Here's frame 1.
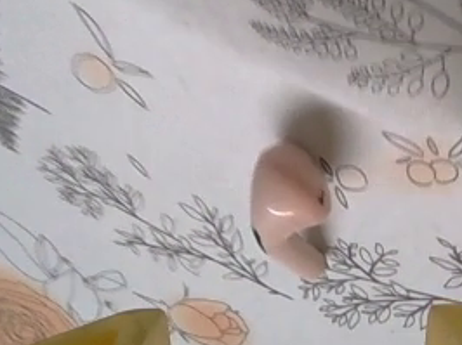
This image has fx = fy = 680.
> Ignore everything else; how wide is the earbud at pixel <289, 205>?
about 13 millimeters
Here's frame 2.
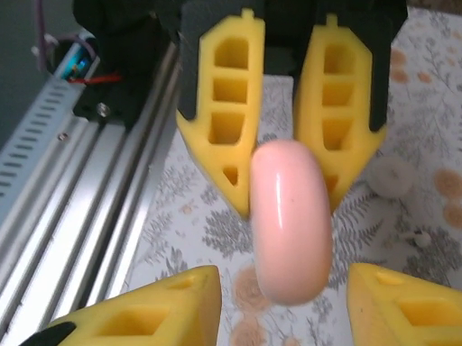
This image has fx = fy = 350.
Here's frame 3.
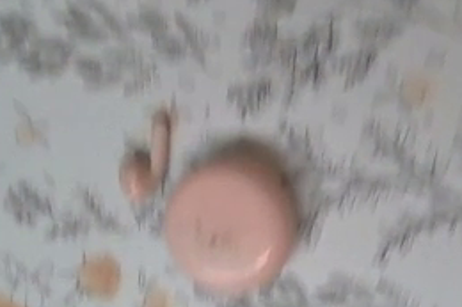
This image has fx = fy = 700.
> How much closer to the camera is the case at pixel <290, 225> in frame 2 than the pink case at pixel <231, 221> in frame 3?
163 millimeters
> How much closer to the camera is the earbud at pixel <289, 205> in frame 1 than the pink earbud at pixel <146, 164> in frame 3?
161 millimeters
